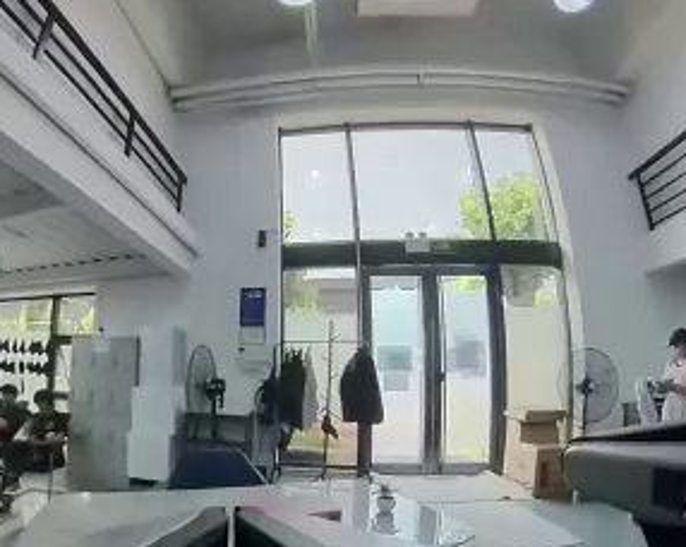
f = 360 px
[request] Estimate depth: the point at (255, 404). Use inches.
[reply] about 151.4 inches
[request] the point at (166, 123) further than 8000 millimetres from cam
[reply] nope
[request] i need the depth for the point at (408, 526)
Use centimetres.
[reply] about 93.4 centimetres
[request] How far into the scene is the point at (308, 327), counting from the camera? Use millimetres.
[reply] about 4412 millimetres
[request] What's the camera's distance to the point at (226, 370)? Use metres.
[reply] about 3.936 metres
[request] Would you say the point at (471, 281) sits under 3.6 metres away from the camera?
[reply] nope
